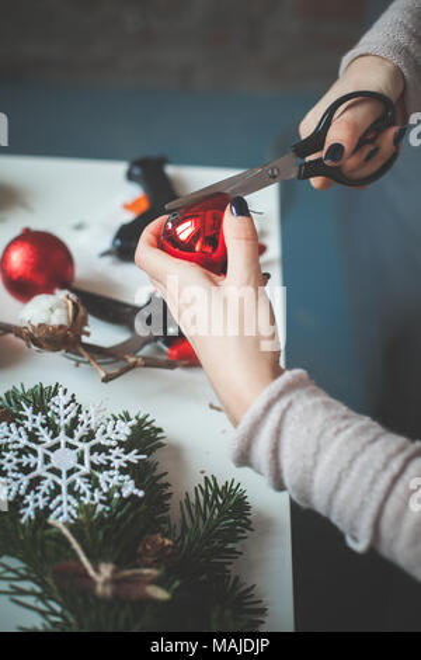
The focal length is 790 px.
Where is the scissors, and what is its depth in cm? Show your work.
Position in the image: (303, 150)
Opposite edges: (166, 209), (393, 120)
Apparent span = sqrt((393 - 166)**2 + (209 - 120)**2) = 244 px
True span ~ 20.2 cm
Distance = focal length * true span / apparent span = 790 * 20.2 / 244 = 65.4 cm
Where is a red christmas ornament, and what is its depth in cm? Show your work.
Position in the image: (198, 233)
Opposite edges: (191, 260), (208, 197)
Apparent span = sqrt((208 - 191)**2 + (260 - 197)**2) = 65 px
True span ~ 4.9 cm
Distance = focal length * true span / apparent span = 790 * 4.9 / 65 = 59.6 cm
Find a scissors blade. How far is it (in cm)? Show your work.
Position in the image: (243, 181)
Opposite edges: (166, 207), (296, 165)
Apparent span = sqrt((296 - 166)**2 + (207 - 165)**2) = 137 px
True span ~ 11.0 cm
Distance = focal length * true span / apparent span = 790 * 11.0 / 137 = 63.4 cm
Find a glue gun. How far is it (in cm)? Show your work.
Position in the image: (153, 209)
Opposite edges: (121, 259), (162, 156)
Apparent span = sqrt((162 - 121)**2 + (259 - 156)**2) = 111 px
True span ~ 11.8 cm
Distance = focal length * true span / apparent span = 790 * 11.8 / 111 = 84.0 cm
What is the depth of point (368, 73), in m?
0.693
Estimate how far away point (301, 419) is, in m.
0.520
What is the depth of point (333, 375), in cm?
109.7
